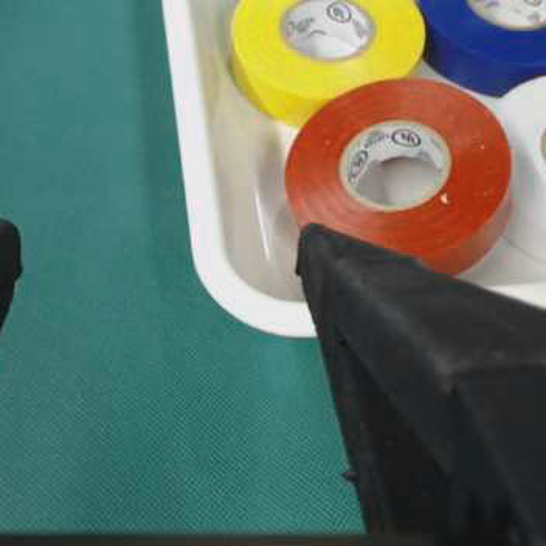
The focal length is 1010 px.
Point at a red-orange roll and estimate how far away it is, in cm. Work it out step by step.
Position in the image: (419, 120)
Opposite edges: (301, 131), (507, 199)
Size in pixels = sqrt((507 - 301)^2 + (199 - 131)^2) = 217 px
Physical size: about 7.4 cm
Distance = focal length * physical size / size in pixels = 1010 * 7.4 / 217 = 34.4 cm
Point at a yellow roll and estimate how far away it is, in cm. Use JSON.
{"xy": [321, 31], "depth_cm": 41.1}
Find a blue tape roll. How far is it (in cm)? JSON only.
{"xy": [515, 13], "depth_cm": 40.2}
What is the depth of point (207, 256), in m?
0.298
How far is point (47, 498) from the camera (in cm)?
29.7
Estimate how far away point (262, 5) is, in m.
0.396
